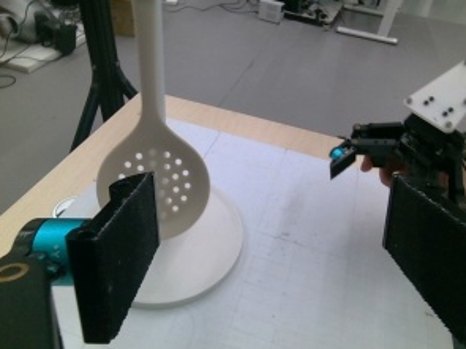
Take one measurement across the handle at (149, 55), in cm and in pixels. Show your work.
Physical span: about 2.0 cm
Opposite edges: (138, 56), (163, 54)
Apparent span = sqrt((163 - 138)^2 + (56 - 54)^2) = 25 px
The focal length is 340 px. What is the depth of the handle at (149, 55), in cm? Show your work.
Distance from the camera = focal length * physical span / apparent span = 340 * 2.0 / 25 = 27.2 cm
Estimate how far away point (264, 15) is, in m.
2.917
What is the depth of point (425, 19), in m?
3.522
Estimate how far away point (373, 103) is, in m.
2.112
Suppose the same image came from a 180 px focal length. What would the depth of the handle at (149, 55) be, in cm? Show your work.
Distance from the camera = focal length * physical span / apparent span = 180 * 2.0 / 25 = 14.4 cm
